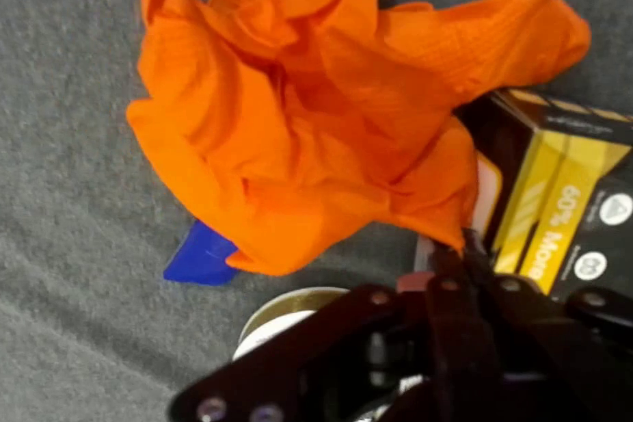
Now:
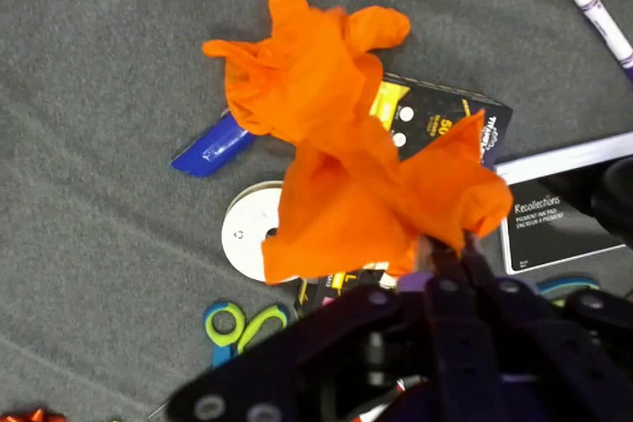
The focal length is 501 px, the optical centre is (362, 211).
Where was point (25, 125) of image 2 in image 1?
out of view
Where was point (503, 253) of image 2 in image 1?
out of view
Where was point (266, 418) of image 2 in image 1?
on the gripper
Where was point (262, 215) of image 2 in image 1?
hidden
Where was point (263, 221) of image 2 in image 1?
hidden
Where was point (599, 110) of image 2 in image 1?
out of view
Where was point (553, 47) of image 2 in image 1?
out of view
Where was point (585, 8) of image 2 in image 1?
out of view
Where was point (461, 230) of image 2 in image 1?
moved
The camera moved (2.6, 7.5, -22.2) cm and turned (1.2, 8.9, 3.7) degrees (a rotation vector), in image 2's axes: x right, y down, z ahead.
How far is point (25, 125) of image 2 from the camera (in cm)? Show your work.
In image 1: out of view, so can't triangulate
Depth by eye ≈ 44.1 cm
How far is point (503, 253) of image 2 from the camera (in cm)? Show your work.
In image 1: out of view, so can't triangulate
Depth by eye ≈ 53.2 cm
